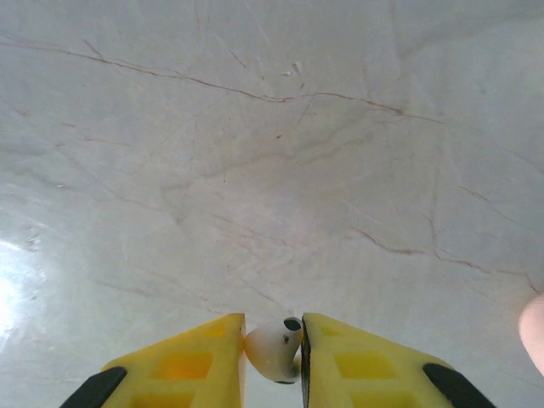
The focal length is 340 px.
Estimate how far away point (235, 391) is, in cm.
6.9
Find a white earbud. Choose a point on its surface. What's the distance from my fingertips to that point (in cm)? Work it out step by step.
Where the fingertips would meet: pixel (273, 331), depth ≈ 9.3 cm
White earbud: pixel (270, 346), depth ≈ 8.5 cm
Forward = object depth − fingertip depth = 8.5 − 9.3 = -0.8 cm
Right of the fingertips ≈ -0.1 cm
Down from the fingertips ≈ 0.1 cm
Total distance = √(forward² + right² + down²) = √((-0.8)² + (-0.1)² + 0.1²) = 0.8 cm
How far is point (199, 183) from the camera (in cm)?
12.4
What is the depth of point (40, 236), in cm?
14.6
